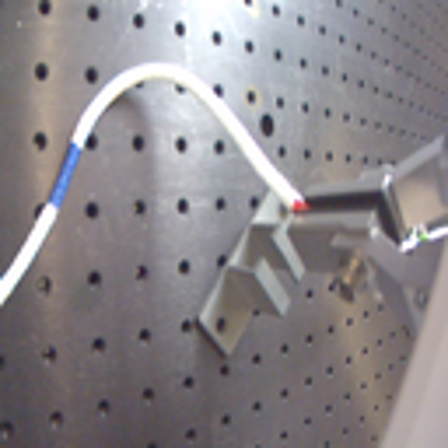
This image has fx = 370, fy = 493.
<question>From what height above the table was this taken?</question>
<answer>17.2 centimeters</answer>
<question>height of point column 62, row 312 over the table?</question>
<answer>0.0 centimeters</answer>
